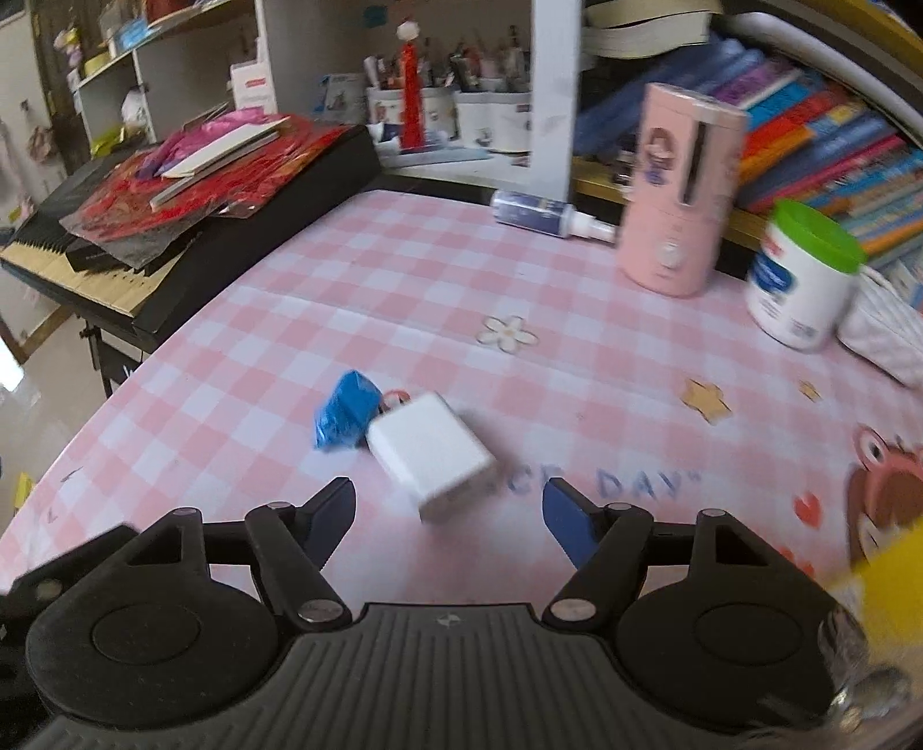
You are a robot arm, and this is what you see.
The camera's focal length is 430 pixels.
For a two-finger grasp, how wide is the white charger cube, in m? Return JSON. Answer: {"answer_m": 0.044}
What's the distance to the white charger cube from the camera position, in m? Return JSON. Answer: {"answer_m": 0.199}
